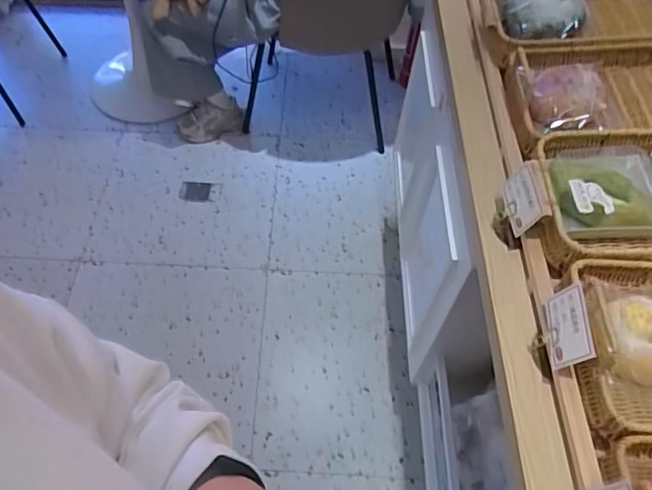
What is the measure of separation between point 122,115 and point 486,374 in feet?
5.422

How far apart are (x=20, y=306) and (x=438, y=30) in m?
1.328

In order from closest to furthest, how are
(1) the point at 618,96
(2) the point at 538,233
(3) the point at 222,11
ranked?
(2) the point at 538,233, (1) the point at 618,96, (3) the point at 222,11

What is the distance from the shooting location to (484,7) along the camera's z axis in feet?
3.230

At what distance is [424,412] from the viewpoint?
3.573ft

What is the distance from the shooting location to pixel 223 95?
1902 mm

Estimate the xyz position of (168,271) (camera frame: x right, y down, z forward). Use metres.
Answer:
(-0.506, 0.085, 1.614)

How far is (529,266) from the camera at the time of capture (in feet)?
2.283

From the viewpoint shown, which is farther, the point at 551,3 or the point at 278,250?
the point at 278,250

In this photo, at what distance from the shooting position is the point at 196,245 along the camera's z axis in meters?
1.667

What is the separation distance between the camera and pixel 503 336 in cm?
68.1

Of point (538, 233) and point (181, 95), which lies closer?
point (538, 233)

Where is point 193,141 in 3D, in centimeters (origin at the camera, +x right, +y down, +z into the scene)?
(-51.1, -39.4, 197.2)

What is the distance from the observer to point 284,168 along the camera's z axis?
1886 mm

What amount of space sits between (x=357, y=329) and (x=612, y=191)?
92.3 cm

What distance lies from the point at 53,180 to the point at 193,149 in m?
0.511

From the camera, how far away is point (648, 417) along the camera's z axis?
20.88 inches

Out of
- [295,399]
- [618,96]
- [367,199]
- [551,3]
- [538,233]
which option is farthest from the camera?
[367,199]

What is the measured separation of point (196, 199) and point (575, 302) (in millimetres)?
1400

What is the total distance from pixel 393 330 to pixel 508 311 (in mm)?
851

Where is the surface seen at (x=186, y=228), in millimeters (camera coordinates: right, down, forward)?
(-470, -55, 1700)

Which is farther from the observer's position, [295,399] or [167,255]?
[167,255]

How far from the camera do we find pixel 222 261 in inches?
64.44
